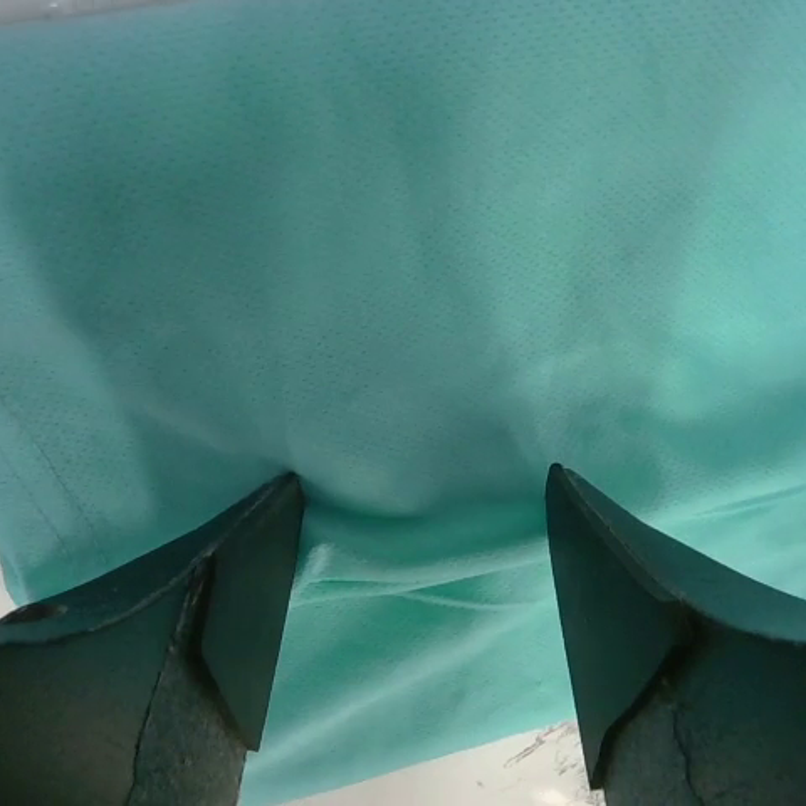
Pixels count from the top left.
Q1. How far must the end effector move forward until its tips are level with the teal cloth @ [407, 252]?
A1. 2.3 centimetres

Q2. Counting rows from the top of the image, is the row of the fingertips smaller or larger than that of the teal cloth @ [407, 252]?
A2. larger

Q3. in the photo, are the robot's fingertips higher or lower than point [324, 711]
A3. higher

